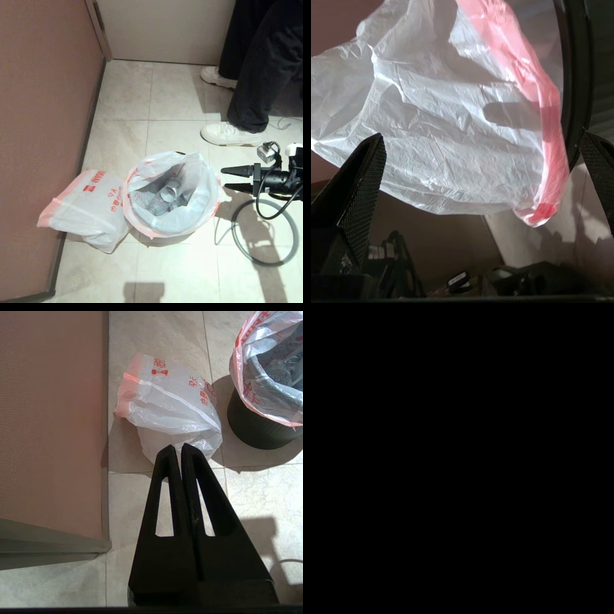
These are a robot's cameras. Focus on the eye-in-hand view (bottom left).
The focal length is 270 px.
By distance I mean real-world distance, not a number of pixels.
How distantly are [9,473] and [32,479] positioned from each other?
0.145ft

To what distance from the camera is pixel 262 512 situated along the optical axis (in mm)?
676

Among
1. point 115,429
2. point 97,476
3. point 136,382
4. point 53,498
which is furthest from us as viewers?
point 115,429

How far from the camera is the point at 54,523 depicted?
0.36 metres

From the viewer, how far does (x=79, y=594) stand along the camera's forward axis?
624mm

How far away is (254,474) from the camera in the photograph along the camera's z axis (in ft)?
2.32

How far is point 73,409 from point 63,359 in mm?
81

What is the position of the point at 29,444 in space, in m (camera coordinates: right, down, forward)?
(-0.136, -0.020, 0.305)

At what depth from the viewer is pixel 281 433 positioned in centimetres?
61.5

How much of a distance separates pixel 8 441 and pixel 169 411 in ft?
0.94

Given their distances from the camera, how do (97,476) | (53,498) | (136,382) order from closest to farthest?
(53,498)
(136,382)
(97,476)

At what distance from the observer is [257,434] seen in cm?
65.7

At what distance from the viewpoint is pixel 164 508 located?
68.8 centimetres

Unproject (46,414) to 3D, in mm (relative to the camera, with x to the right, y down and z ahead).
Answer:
(-136, -62, 356)

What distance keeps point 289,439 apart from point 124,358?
546 mm

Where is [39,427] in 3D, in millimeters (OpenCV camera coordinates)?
(-136, -43, 333)

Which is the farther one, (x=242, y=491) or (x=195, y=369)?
(x=195, y=369)

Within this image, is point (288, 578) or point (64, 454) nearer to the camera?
point (64, 454)

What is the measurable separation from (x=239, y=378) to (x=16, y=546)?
0.44 meters

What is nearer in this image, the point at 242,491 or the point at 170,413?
the point at 170,413

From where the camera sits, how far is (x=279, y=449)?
0.73m

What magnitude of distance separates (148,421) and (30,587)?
1.584ft

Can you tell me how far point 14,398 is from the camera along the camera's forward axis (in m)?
0.28
